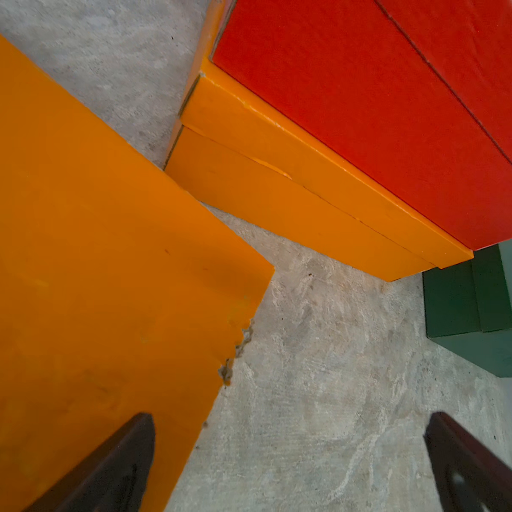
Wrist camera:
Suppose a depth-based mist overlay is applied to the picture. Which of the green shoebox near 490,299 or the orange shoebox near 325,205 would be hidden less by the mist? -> the orange shoebox
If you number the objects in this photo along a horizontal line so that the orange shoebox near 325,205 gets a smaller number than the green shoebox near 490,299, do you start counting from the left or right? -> left
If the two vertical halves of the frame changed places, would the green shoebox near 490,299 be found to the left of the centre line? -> yes
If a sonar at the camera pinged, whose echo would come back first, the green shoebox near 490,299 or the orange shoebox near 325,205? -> the orange shoebox
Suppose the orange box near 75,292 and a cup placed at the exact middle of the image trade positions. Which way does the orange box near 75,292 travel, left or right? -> right
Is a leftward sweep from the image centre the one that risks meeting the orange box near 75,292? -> yes
